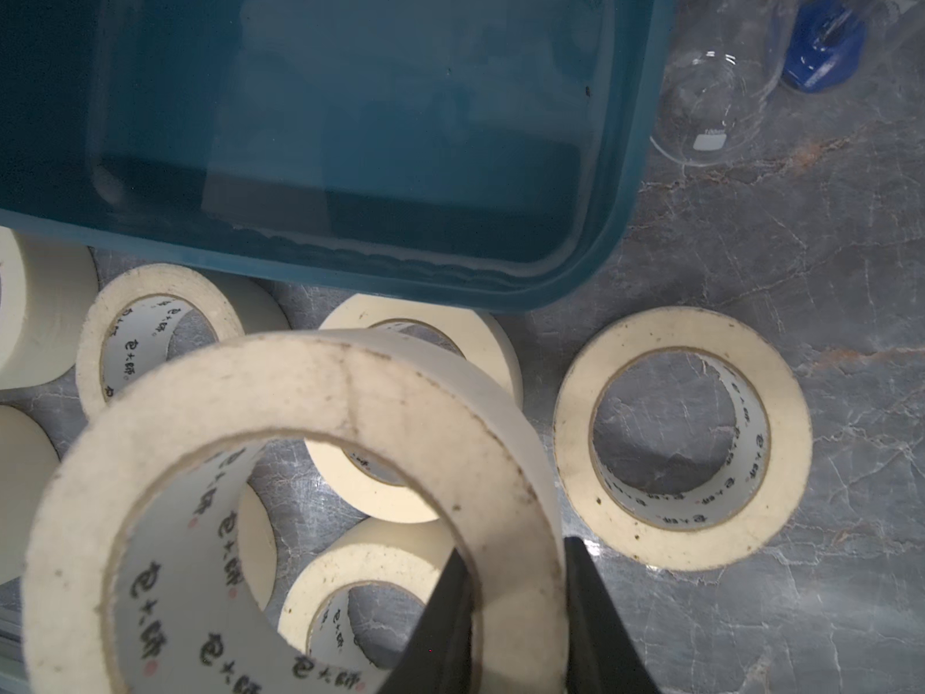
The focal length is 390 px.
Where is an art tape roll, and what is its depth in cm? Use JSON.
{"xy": [693, 531], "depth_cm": 18.1}
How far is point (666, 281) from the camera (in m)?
0.217
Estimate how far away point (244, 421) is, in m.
0.078
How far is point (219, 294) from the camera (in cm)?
21.5
